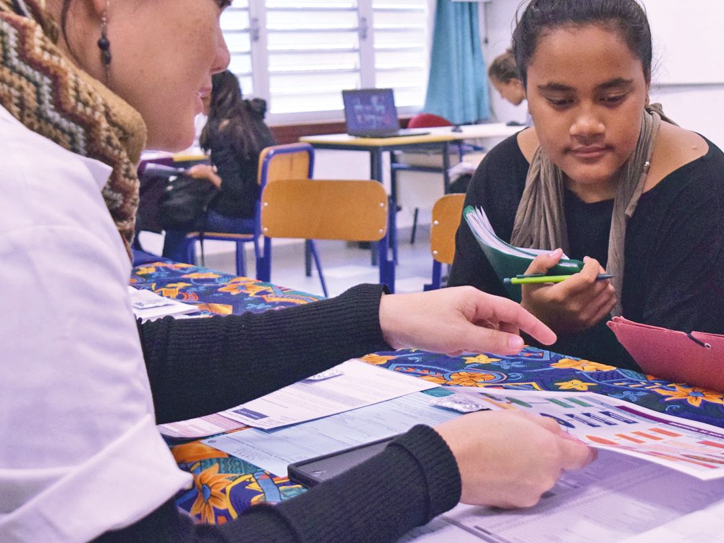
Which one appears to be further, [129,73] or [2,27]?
[129,73]

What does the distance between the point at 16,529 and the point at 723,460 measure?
0.55 m

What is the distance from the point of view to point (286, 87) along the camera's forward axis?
21.3 ft

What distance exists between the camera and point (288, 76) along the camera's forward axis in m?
6.48

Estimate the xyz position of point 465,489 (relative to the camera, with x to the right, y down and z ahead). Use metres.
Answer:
(0.08, 0.17, 0.79)

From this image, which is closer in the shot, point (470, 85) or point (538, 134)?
point (538, 134)

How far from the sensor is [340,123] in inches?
265

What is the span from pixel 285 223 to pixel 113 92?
2.20 metres

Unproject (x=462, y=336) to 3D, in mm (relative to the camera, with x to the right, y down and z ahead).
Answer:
(115, 74, 1120)

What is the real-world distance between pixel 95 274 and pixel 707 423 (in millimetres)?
641

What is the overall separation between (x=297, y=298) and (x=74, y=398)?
103 centimetres

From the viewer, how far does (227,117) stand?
4.64 m

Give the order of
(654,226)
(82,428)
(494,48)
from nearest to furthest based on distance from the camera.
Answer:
1. (82,428)
2. (654,226)
3. (494,48)

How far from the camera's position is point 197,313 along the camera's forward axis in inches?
61.6

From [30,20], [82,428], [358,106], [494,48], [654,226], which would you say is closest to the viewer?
[82,428]

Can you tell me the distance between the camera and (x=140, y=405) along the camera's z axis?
2.17 ft

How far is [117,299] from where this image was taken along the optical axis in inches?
26.1

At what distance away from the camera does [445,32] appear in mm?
6778

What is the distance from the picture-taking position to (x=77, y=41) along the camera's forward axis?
0.84 meters

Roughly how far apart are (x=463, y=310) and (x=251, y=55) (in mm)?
5400

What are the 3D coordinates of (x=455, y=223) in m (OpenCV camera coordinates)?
(0.25, -0.13, 2.58)

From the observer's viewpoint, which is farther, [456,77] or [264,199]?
[456,77]

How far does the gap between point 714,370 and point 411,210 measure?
19.3 feet
